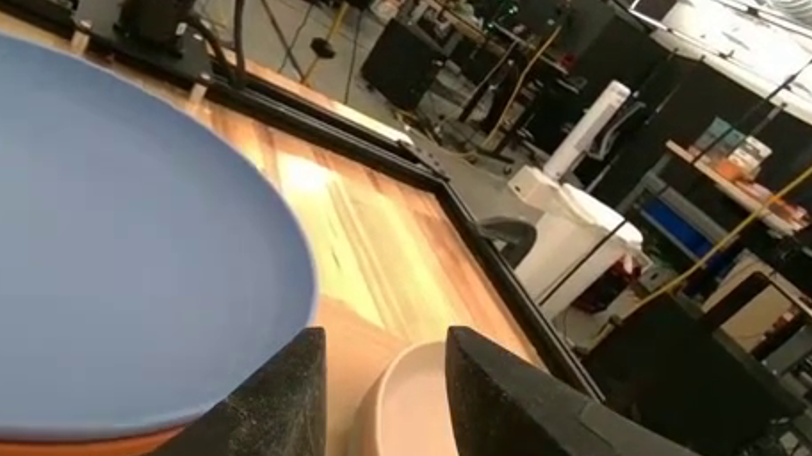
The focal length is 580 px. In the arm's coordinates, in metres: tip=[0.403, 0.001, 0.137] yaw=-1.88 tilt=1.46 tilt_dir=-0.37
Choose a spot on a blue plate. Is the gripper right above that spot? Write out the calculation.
Blue plate: pixel (4, 246)
Where the gripper would land: below the picture
Offset right in the picture ≈ -0.102 m
Offset up in the picture ≈ 0.104 m
Picture right, in the arm's axes = (cos(yaw), sin(yaw)) = (cos(-1.88), sin(-1.88)) = (-0.304, -0.953)
Picture up, in the arm's axes = (-sin(yaw), cos(yaw)) = (0.953, -0.304)
Move = offset right * picture right + offset up * picture up = -0.102 * (-0.304, -0.953) + 0.104 * (0.953, -0.304) = (0.130, 0.066) m
New position = tip + move = (0.403, 0.001) + (0.130, 0.066) = (0.533, 0.067) m
Distance to move = sqrt(0.130^2 + 0.066^2) = 0.146 m
Lined up (within 0.02 m)? 0.146 >= 0.02, so no
